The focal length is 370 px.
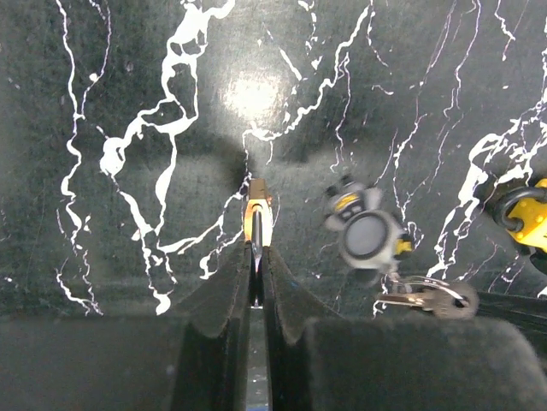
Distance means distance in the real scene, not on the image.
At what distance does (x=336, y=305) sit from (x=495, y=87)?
0.580ft

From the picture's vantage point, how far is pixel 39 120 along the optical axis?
0.531ft

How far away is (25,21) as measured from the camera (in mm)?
141

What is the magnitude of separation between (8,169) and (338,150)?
16.8 centimetres

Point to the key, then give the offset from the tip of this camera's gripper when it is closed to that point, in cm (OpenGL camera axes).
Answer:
[429,297], offset (6.2, -1.3, 1.8)

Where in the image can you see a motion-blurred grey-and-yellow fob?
[366, 235]

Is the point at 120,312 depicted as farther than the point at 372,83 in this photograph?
Yes

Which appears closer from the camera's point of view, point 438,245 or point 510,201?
point 510,201

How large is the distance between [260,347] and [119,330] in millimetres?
276

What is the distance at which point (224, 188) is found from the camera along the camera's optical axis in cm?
20.4

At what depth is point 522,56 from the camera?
203 mm

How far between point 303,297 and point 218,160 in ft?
0.395

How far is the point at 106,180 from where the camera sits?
0.607 feet

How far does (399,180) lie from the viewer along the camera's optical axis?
0.230 meters

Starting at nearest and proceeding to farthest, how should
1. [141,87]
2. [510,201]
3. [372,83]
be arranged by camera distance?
[141,87]
[372,83]
[510,201]

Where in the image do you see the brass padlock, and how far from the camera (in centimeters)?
(258, 218), 15.5 centimeters

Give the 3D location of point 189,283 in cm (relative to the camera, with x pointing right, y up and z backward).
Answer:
(-5.4, -5.0, -23.5)

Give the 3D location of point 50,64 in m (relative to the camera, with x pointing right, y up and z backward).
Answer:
(-0.094, 0.059, -0.151)

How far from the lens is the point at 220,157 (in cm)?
19.3

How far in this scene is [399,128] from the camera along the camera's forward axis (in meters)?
0.210
